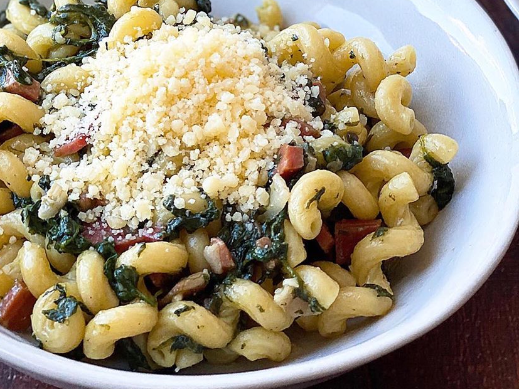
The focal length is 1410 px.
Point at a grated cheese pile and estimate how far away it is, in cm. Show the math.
Position in the image: (172, 125)
Endpoints: (35, 176), (307, 74)
Size in pixels = √((307 - 35)² + (176 - 74)²) = 290 px
Actual size ≈ 8.2 cm
Distance from the camera = focal length · actual size / size in pixels = 1410 · 8.2 / 290 = 39.9 cm
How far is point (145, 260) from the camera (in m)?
0.38
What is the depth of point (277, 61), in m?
0.42
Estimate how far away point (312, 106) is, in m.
0.41
